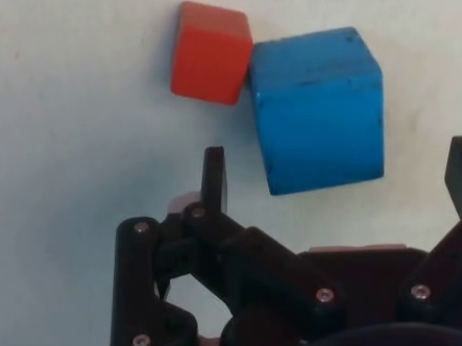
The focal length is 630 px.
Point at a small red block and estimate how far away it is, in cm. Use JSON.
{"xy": [212, 54], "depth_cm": 25.4}
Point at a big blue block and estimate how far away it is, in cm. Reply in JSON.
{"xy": [317, 107], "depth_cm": 25.0}
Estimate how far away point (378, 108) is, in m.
0.253
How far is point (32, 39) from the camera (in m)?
0.276
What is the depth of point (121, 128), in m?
0.305
